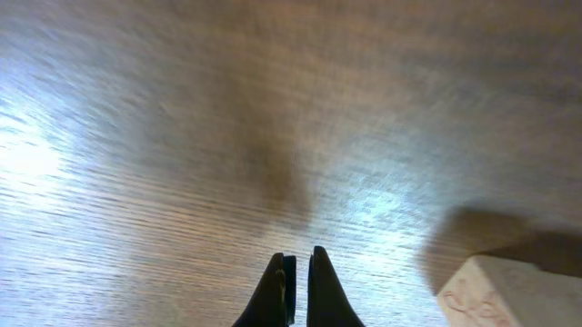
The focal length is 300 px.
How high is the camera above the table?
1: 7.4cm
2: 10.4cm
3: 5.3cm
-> 1
